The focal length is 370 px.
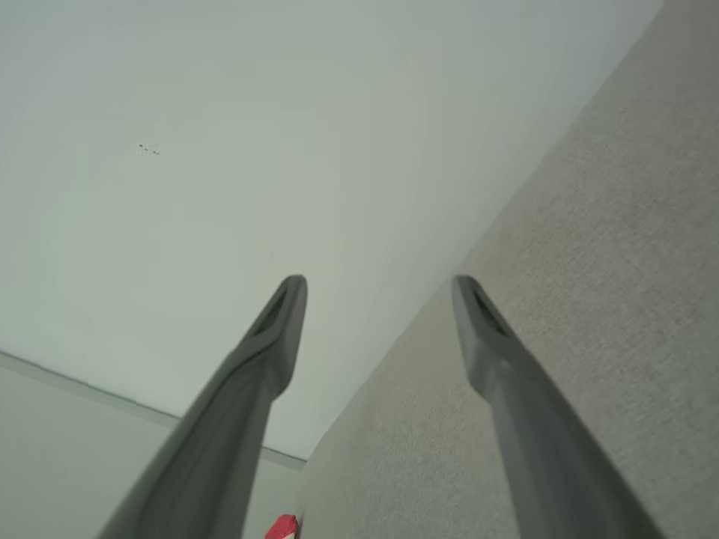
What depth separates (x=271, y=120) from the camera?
0.584 metres

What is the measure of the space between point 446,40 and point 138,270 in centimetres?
73.3

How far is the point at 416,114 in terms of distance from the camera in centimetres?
54.9

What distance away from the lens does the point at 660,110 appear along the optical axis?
24.9 cm

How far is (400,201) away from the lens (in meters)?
0.626

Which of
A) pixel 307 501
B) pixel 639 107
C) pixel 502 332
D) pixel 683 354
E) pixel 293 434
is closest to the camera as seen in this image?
pixel 502 332

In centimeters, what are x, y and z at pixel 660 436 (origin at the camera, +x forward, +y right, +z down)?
(16.1, 14.2, 7.9)

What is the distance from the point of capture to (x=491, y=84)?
512 mm

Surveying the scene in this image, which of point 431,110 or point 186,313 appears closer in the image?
point 431,110

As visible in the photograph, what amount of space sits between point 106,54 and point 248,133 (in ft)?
0.796

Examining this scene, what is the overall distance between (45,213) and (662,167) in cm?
97.2

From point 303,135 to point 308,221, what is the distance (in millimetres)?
151

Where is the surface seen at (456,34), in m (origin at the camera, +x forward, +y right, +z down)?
(0.487, 0.133, -0.324)

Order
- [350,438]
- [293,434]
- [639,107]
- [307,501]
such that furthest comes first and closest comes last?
[293,434] > [307,501] > [350,438] > [639,107]

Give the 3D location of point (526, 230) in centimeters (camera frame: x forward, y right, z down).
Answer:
(34.7, 16.2, -3.9)

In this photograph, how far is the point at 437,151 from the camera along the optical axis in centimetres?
57.3

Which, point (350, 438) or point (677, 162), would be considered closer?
point (677, 162)

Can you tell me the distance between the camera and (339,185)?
0.627 m

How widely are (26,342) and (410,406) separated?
1098 mm

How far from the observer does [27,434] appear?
34.97 inches

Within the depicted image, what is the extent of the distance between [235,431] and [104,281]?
92.2cm

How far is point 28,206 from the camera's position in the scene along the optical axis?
2.386 feet

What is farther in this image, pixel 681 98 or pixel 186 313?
pixel 186 313
